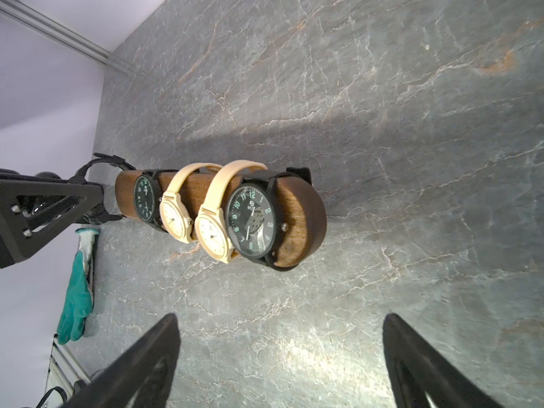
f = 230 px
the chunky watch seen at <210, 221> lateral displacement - 4.5cm left
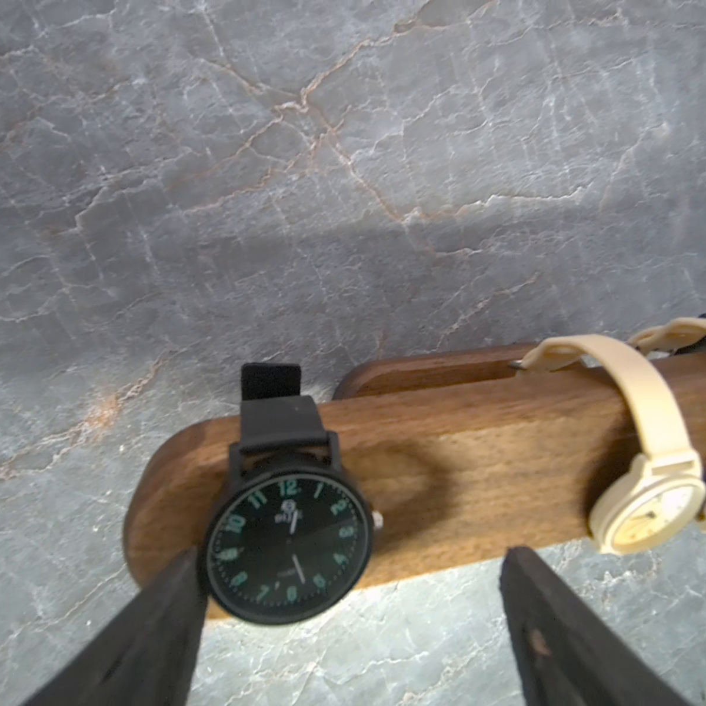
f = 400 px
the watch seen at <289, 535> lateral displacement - 1.3cm left
